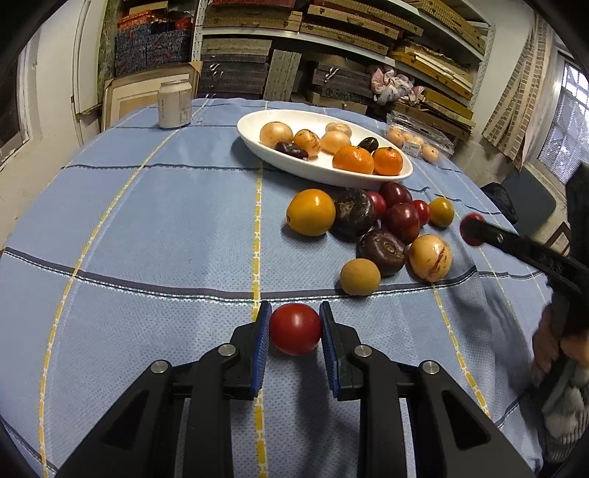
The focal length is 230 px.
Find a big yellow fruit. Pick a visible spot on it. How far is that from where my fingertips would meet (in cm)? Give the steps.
Where the fingertips would meet: pixel (295, 309), depth ≈ 13.1 cm
Big yellow fruit: pixel (311, 210), depth ≈ 17.1 cm
Forward = object depth - fingertip depth = 17.1 - 13.1 = 4.0 cm
Right of the fingertips ≈ 1.2 cm
Down from the fingertips ≈ -6.5 cm
Distance = √(forward² + right² + down²) = √(4.0² + 1.2² + (-6.5)²) = 7.7 cm
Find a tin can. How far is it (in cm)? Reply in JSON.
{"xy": [175, 93], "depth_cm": 27.3}
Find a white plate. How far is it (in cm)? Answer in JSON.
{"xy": [317, 170], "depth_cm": 20.9}
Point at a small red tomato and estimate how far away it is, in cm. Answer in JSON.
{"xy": [295, 325], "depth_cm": 10.6}
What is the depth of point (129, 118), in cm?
33.9
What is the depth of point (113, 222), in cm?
16.0
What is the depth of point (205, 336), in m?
0.12
